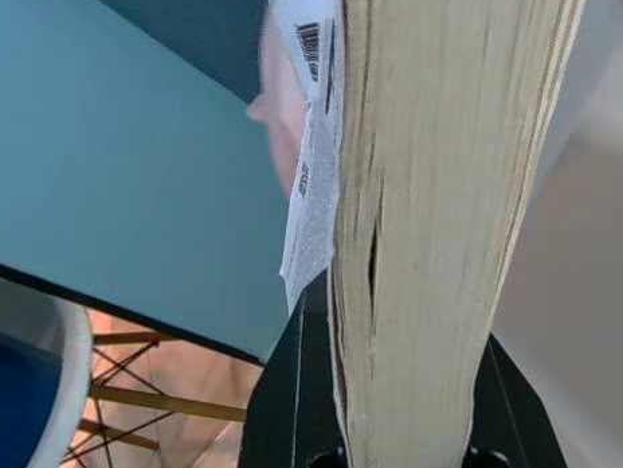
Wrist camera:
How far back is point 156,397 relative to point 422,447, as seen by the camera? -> Around 99.4 cm
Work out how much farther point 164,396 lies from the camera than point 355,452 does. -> Around 100.3 cm
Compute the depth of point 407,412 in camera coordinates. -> Around 6.5 cm
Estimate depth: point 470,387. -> Around 6.5 cm
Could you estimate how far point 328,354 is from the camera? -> Around 7.6 cm
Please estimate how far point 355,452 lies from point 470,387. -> Around 1.6 cm
